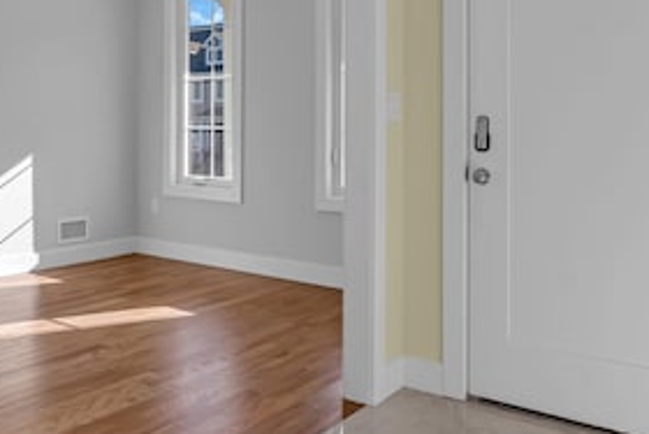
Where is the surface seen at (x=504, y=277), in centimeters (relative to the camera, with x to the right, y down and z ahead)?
(67, 21, 274)

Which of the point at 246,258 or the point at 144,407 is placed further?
the point at 246,258

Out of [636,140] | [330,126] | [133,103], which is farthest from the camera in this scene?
[133,103]

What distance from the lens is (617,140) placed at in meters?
2.45

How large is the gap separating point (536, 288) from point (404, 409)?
673 millimetres

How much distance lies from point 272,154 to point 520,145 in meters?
2.77

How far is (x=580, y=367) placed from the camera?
103 inches

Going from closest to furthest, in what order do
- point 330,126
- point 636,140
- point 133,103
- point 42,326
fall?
1. point 636,140
2. point 42,326
3. point 330,126
4. point 133,103

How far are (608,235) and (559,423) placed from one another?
2.31ft

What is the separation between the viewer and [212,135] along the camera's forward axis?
5623mm

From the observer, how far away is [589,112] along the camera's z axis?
8.13 ft

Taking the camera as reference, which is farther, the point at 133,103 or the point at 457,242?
the point at 133,103

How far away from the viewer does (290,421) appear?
2.70 metres

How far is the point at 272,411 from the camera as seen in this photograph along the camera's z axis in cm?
278

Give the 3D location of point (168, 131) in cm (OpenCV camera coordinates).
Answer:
(-132, -73, 574)

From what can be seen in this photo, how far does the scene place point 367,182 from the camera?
9.13 ft

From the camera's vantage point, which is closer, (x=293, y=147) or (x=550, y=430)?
(x=550, y=430)

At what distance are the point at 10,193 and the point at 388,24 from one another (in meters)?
3.48

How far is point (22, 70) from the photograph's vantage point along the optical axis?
498cm

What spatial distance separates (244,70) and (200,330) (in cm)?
221

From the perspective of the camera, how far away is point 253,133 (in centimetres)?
523

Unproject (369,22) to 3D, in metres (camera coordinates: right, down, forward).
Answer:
(0.18, -0.77, 2.69)

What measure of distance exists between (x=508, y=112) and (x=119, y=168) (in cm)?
401
